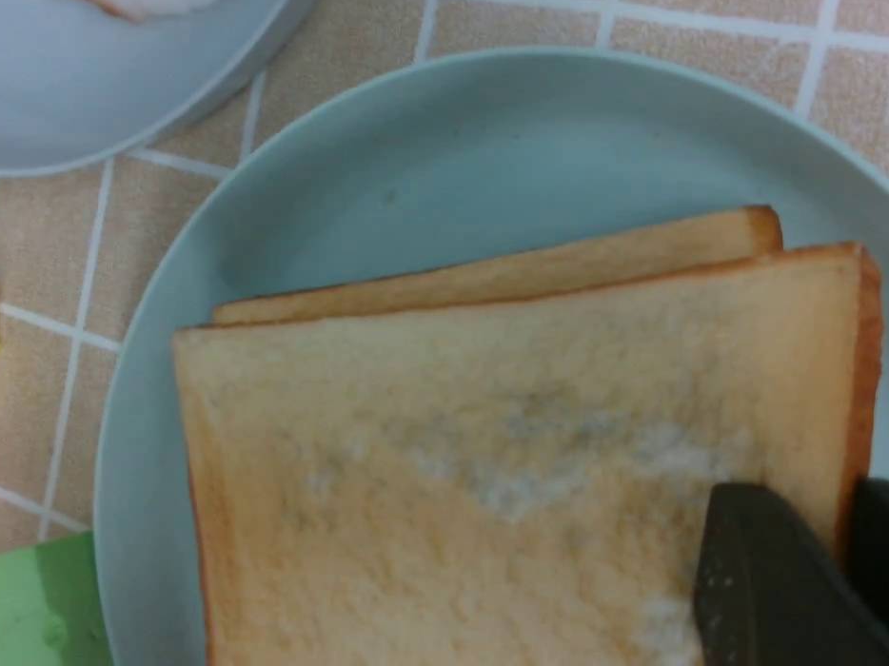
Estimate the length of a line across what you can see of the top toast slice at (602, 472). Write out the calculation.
Real size ≈ 10.6 cm
Endpoints: (198, 526), (870, 438)
Size in the image = √((870 - 198)² + (526 - 438)²) = 678 px
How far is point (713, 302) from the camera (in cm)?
10.8
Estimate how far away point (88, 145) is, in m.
0.20
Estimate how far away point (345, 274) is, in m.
0.20
